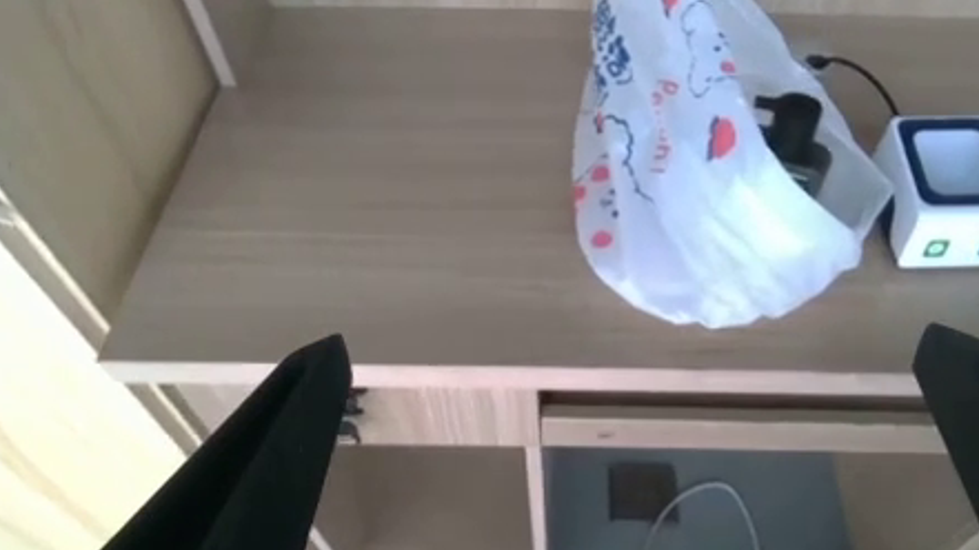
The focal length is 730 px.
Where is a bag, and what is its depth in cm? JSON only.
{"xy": [707, 196], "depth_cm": 47.7}
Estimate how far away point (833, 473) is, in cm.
126.8
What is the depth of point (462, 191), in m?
0.620
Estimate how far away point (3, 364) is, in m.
0.600
